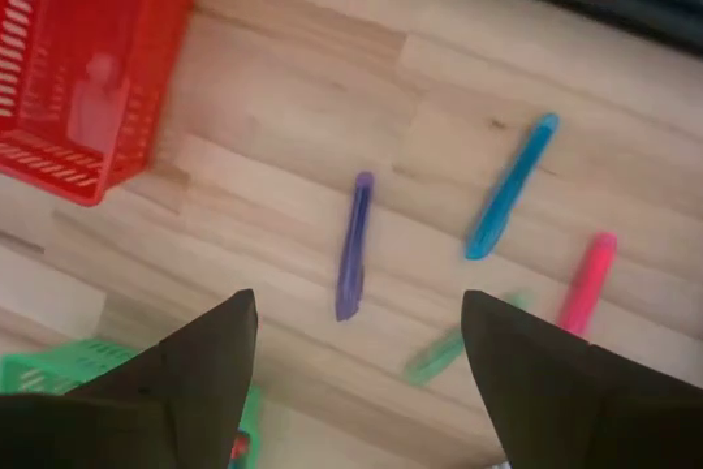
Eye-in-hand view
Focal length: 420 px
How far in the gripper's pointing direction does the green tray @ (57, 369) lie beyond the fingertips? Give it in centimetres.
9.8 cm.
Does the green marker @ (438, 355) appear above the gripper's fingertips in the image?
No.
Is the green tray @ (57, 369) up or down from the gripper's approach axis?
Down.
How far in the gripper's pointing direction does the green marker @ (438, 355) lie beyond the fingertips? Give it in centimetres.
11.8 cm.
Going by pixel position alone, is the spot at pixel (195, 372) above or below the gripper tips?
Below.
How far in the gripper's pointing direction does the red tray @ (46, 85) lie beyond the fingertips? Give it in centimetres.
17.7 cm.
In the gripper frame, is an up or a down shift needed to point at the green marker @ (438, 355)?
Down.
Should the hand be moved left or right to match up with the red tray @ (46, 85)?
Left.
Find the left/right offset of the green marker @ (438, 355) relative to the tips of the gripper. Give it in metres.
Right 0.060 m.
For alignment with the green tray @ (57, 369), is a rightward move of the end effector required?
No.
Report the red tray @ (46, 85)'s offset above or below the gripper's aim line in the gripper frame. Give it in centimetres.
Up 5.3 cm.
